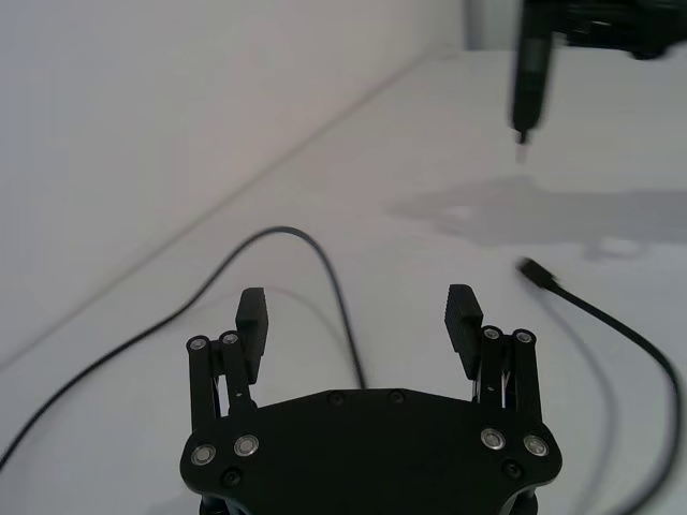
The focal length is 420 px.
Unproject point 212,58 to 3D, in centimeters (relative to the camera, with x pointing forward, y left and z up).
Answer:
(45.1, 14.0, 21.6)

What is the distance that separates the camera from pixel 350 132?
581mm

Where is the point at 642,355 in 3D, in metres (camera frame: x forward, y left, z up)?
(0.251, -0.180, -0.058)

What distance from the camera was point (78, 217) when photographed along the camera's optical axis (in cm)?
39.3

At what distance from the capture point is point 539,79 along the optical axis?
27.2 cm

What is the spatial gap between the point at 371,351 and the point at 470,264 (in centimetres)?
11.0

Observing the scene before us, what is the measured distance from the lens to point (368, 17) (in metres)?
0.629

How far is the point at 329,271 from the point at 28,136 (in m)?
0.275

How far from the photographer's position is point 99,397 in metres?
0.310

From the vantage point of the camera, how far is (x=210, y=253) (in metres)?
0.429

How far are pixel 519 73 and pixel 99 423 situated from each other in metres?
0.370

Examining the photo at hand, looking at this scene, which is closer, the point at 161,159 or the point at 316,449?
the point at 316,449

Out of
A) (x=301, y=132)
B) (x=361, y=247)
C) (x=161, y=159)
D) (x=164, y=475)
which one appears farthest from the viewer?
(x=301, y=132)

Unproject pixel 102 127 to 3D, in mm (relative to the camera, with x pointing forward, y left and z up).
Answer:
(389, 223, 123)

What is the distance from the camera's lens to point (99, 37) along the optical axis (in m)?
0.368

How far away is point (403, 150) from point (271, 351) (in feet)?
1.027

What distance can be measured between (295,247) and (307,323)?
98 mm

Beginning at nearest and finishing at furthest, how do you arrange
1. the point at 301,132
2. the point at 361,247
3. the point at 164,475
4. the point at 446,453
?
the point at 446,453
the point at 164,475
the point at 361,247
the point at 301,132

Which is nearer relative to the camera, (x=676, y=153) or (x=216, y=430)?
(x=216, y=430)

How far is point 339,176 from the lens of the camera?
0.478m

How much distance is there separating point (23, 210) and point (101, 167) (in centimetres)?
7.5

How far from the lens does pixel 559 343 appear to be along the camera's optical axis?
0.867ft

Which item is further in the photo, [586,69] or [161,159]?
[586,69]
